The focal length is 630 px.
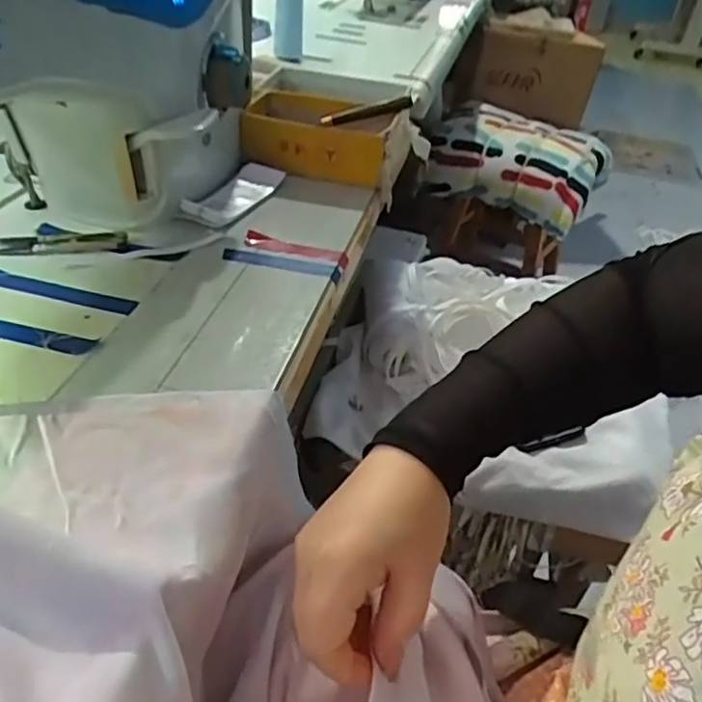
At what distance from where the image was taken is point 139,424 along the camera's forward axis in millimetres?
350

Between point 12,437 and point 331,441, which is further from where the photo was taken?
point 331,441

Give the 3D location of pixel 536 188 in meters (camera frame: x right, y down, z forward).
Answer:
(0.474, -0.415, 1.615)

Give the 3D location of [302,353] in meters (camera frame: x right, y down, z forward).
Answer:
(-0.032, 0.002, 0.420)

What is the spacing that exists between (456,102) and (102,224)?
152.8cm

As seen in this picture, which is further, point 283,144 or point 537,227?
point 537,227

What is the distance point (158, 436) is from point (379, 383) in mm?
448

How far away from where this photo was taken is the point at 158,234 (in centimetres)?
51.0

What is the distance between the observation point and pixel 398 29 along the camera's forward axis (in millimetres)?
1554

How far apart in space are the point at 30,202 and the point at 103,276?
0.451 ft

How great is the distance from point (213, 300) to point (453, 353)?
0.411m

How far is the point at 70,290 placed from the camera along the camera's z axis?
0.448 meters

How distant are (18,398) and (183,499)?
12.8 cm

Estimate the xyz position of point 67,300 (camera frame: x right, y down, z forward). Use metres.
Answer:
(-0.196, -0.035, 0.437)

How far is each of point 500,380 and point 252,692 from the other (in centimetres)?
25.1

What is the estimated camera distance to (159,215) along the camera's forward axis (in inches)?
20.14

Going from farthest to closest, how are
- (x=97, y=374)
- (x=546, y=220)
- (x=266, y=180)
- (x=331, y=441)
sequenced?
(x=546, y=220), (x=331, y=441), (x=266, y=180), (x=97, y=374)

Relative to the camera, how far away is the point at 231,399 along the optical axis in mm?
371

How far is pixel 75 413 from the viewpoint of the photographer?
1.154ft

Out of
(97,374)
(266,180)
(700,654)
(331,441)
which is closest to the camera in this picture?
(700,654)

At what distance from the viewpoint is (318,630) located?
28.0 cm

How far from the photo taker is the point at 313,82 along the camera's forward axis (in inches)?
29.36

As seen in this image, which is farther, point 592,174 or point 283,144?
point 592,174
